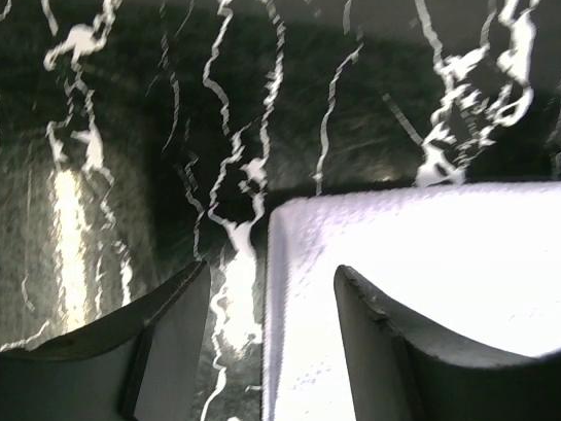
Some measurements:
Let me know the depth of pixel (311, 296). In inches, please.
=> Around 7.4 inches.
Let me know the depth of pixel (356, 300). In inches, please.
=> Around 4.5 inches.
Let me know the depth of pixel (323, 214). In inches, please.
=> Around 7.2 inches.
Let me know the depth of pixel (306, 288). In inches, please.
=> Around 7.4 inches.
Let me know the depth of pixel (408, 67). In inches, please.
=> Around 7.1 inches.
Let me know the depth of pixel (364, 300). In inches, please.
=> Around 4.2 inches.
